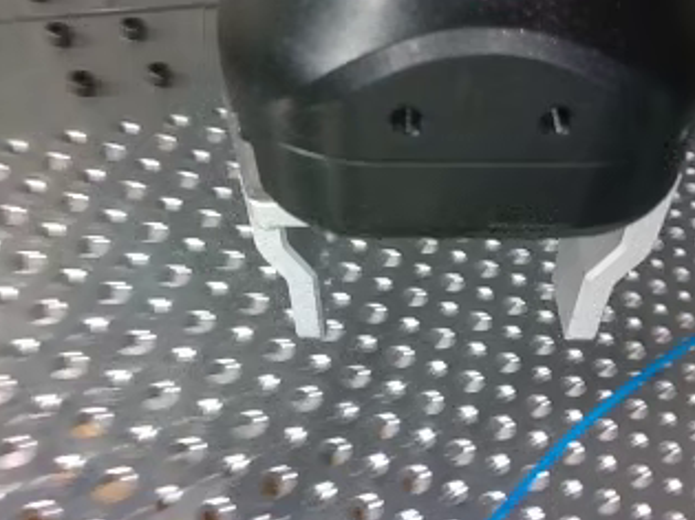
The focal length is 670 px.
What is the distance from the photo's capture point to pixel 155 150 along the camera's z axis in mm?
268

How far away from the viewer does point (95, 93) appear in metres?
0.28

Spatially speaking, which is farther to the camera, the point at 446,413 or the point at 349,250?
the point at 349,250

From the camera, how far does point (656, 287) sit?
0.31 metres

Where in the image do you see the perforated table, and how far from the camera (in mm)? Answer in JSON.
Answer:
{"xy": [89, 358], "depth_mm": 211}

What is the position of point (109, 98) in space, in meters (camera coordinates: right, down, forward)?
(-0.094, -0.064, 0.277)

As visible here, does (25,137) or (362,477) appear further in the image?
(25,137)

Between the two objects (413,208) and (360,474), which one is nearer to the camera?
(413,208)

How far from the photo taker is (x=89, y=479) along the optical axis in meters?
0.19

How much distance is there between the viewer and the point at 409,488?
21.2cm

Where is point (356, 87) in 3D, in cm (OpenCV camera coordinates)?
(0.1, -1.9, 7.5)

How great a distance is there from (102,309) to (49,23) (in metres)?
0.14

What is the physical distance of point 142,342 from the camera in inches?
8.54

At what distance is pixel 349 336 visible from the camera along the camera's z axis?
0.24 meters

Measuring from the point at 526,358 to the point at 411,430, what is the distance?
0.06 m

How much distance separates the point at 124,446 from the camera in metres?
0.20

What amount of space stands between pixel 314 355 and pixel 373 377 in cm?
2.2
